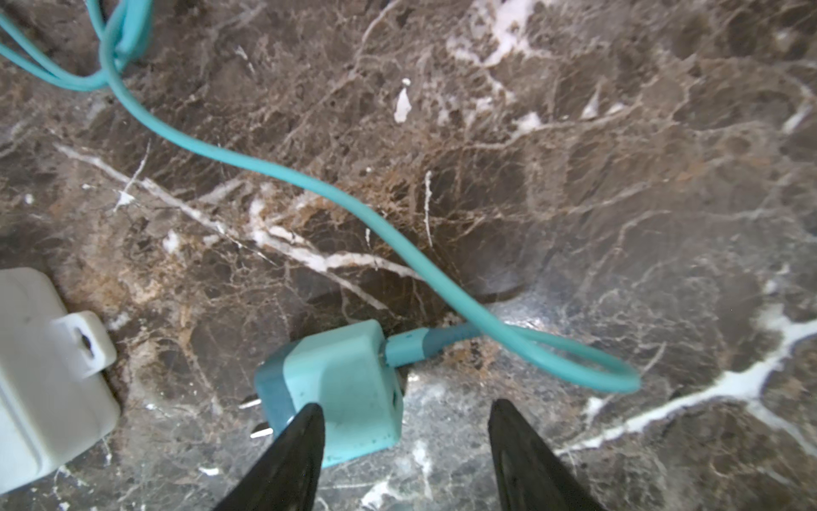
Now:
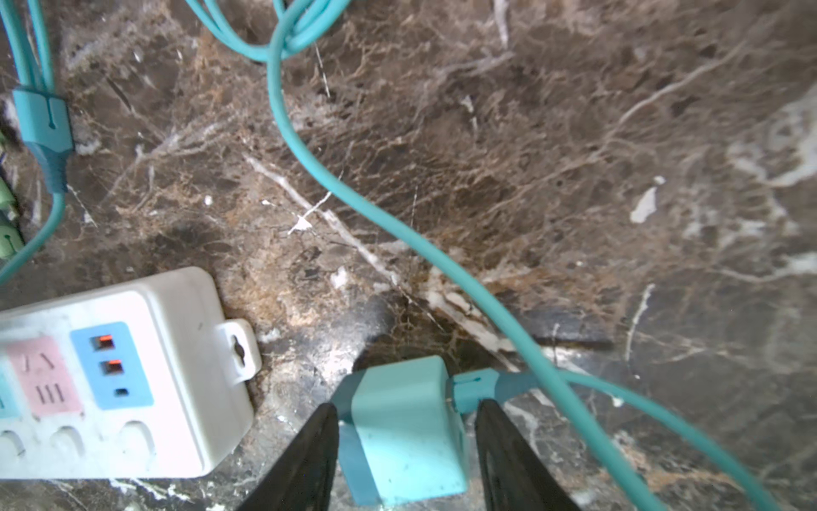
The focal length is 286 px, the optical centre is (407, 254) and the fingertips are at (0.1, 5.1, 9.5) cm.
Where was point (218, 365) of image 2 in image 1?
[58, 360]
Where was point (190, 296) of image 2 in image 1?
[11, 293]
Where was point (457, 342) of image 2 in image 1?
[291, 272]
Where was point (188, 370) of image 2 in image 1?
[9, 364]
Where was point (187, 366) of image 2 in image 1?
[8, 360]
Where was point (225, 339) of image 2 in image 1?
[66, 332]
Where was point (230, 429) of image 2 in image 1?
[81, 426]
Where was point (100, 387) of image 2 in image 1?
out of view
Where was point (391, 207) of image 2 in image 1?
[200, 160]
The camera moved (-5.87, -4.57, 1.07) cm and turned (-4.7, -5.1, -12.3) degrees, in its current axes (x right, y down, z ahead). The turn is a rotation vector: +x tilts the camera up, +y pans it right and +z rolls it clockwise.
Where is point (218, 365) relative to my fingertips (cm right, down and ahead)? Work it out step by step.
In image 1: (58, 360)
Lens distortion: small
Without the rotation = (58, 360) rotated by (4.7, 5.1, 12.3) degrees = (110, 260)
Shift in x = 110 - 218 = -108 px
Pixels from centre = 110 - 407 = -297 px
Depth = (focal length × move right - pixels from centre × move ahead) / shift = (286 × (-5.87) - (-297) × 1.07) / (-108) = (-1678.82 - (-317.79)) / (-108) = -1361.03 / (-108) = 12.6 cm
Right of the camera ≈ -8.3 cm
Down from the camera ≈ 4.6 cm
From the fingertips = (right, down, depth) - fingertips = (-8.3, 4.6, 12.6) - (0.1, 5.1, 9.5) = (-8.4, -0.5, 3.1) cm
If I closed now, would that point be between the fingertips? no
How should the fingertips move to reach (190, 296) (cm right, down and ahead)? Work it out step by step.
In image 1: (11, 293)
Lens distortion: small
Without the rotation = (11, 293) rotated by (4.7, 5.1, 12.3) degrees = (79, 193)
Shift in x = 79 - 190 = -111 px
Pixels from centre = 79 - 407 = -328 px
Depth = (focal length × move right - pixels from centre × move ahead) / shift = (286 × (-5.87) - (-328) × 1.07) / (-111) = (-1678.82 - (-350.96)) / (-111) = -1327.86 / (-111) = 12.0 cm
Right of the camera = (x - centre x) × depth / focal length = (190 - 407) × 12.0 / 286 = -9.1 cm
Down from the camera = (y - centre y) × depth / focal length = (296 - 254) × 12.0 / 286 = 1.8 cm
From the fingertips = (right, down, depth) - fingertips = (-9.1, 1.8, 12.0) - (0.1, 5.1, 9.5) = (-9.2, -3.3, 2.5) cm
If I closed now, would that point be between the fingertips? no
